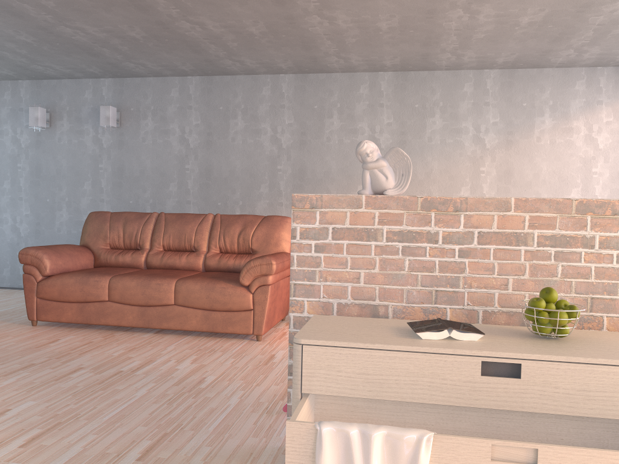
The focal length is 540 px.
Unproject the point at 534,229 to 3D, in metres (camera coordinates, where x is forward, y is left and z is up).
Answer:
(1.88, -0.79, 0.01)

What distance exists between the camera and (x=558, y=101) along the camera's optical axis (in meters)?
5.27

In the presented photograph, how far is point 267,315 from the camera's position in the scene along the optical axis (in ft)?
13.4

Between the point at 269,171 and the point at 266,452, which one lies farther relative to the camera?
the point at 269,171

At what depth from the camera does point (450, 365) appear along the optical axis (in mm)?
1503

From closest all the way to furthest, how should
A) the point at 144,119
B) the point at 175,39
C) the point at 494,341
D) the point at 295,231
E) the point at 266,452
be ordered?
the point at 494,341 < the point at 295,231 < the point at 266,452 < the point at 175,39 < the point at 144,119

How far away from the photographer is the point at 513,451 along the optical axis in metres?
1.29

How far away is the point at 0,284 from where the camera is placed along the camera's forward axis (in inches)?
253

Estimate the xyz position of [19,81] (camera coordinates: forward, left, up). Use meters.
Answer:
(6.30, 3.41, 1.77)

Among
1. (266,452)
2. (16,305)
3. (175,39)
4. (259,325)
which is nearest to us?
(266,452)

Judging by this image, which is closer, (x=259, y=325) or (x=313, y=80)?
(x=259, y=325)

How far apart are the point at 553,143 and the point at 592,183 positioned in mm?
539

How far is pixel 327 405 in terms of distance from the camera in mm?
1711

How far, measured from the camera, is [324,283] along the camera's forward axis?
6.63 feet

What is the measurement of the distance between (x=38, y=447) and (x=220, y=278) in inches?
84.0

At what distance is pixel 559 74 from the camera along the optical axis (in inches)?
207

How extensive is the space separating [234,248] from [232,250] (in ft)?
0.11

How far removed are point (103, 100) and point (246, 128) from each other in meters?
1.74

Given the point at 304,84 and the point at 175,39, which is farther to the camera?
the point at 304,84

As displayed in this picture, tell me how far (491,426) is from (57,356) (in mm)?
2932

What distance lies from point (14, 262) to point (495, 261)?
6.12 metres

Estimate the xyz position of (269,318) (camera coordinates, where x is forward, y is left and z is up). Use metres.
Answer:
(4.15, 0.31, -0.67)

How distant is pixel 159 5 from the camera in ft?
12.8
